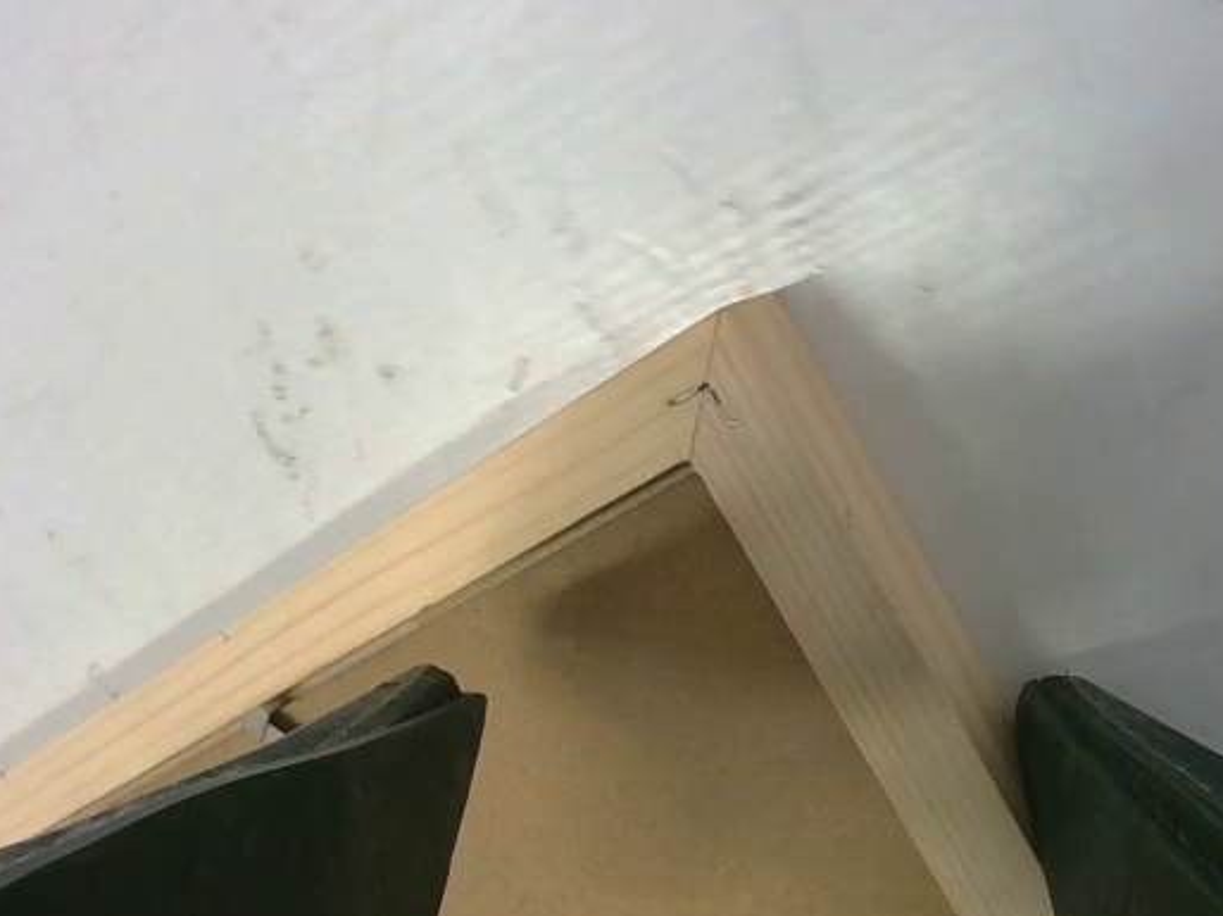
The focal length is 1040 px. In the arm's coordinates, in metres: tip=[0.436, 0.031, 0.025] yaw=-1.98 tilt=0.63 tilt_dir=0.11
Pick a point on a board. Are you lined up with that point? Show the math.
Board: pixel (691, 812)
Spot straight below the gripper: (757, 678)
Gap right in the picture ≈ -0.012 m
Gap up in the picture ≈ -0.026 m
Picture right, in the arm's axes = (cos(yaw), sin(yaw)) = (cos(-1.98), sin(-1.98)) = (-0.398, -0.917)
Picture up, in the arm's axes = (-sin(yaw), cos(yaw)) = (0.917, -0.398)
Move = gap right × picture right + gap up × picture up = -0.012 × (-0.398, -0.917) + (-0.026) × (0.917, -0.398) = (-0.019, 0.021) m
Goal = tip + move = (0.436, 0.031) + (-0.019, 0.021) = (0.417, 0.052) m
Distance to move = √((-0.019)² + 0.021²) = 0.028 m
Lined up (within 0.02 m)? 0.028 ≥ 0.02, so no
